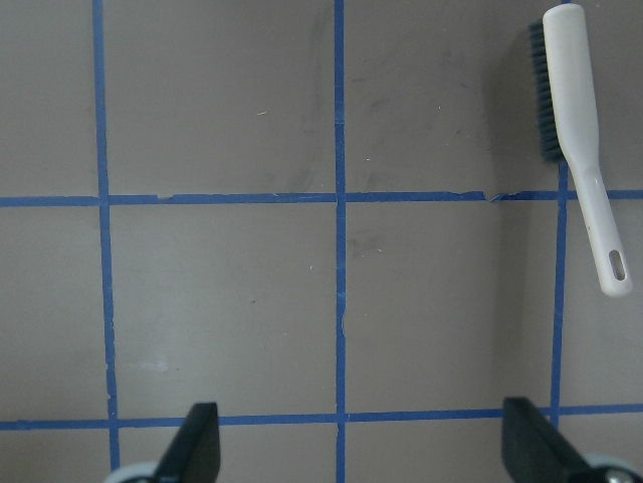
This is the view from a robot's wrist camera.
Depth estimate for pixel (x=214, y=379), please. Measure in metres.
Its depth is about 0.50 metres.
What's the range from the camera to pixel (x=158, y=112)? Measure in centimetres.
Its depth is about 47 centimetres.
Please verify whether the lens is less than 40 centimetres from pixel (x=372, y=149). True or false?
False.
